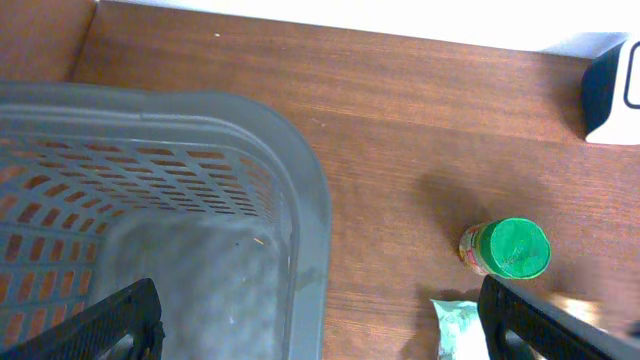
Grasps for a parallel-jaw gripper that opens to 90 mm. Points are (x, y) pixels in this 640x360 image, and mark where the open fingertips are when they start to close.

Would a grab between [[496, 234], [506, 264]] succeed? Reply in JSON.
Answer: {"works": false, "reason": "too_narrow"}

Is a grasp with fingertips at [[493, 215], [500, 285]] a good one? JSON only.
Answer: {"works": true}

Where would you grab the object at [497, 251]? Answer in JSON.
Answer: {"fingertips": [[496, 213], [511, 288]]}

